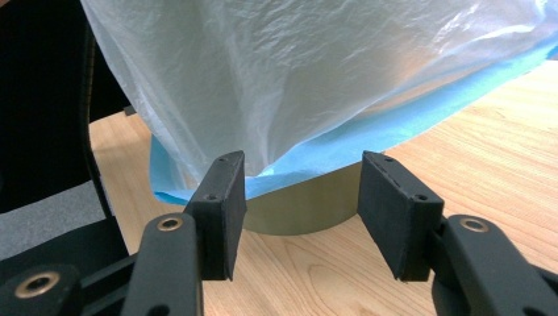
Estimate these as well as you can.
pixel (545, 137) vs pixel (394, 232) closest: pixel (394, 232)
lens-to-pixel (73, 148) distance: 1129 mm
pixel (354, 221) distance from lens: 221 mm
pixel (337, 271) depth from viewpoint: 187 mm
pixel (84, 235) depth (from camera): 338 mm
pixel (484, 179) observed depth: 237 mm
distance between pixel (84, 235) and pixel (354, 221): 315 mm
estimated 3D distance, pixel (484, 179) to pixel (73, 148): 1332 mm
